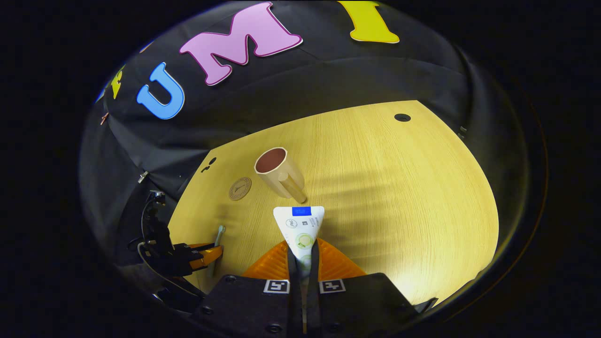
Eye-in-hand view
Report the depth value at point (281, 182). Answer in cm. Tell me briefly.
25.3 cm from the camera.
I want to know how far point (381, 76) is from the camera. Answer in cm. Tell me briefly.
Its depth is about 35.2 cm.
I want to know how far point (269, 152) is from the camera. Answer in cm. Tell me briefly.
It's 32.7 cm away.
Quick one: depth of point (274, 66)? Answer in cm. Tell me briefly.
Roughly 35.5 cm from the viewpoint.
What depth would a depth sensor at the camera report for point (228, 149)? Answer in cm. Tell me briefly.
70.9 cm.
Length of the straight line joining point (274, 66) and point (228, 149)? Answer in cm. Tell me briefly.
Around 51.5 cm.
